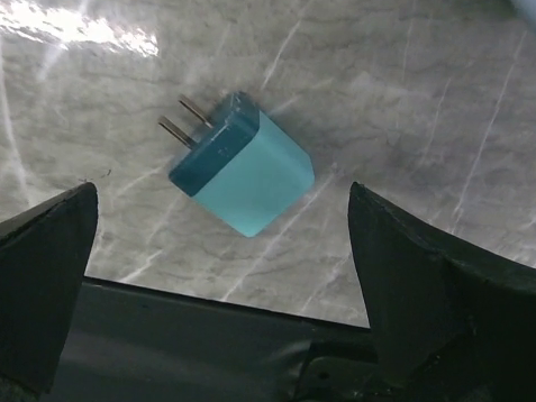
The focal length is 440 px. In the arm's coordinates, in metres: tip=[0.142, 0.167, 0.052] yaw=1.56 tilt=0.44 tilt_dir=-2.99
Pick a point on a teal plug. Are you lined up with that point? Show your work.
Teal plug: pixel (243, 167)
Going straight down, the gripper lands at: (226, 167)
Gap right in the picture ~ 0.006 m
Gap up in the picture ~ -0.001 m
Picture right, in the arm's axes = (cos(yaw), sin(yaw)) = (cos(1.56), sin(1.56)) = (0.011, 1.000)
Picture up, in the arm's axes = (-sin(yaw), cos(yaw)) = (-1.000, 0.011)
Move = gap right * picture right + gap up * picture up = 0.006 * (0.011, 1.000) + (-0.001) * (-1.000, 0.011) = (0.001, 0.006) m
New position = tip + move = (0.142, 0.167) + (0.001, 0.006) = (0.143, 0.173) m
Length of the move = sqrt(0.001**2 + 0.006**2) = 0.006 m
Lined up (within 0.02 m)? 0.006 < 0.02, so yes
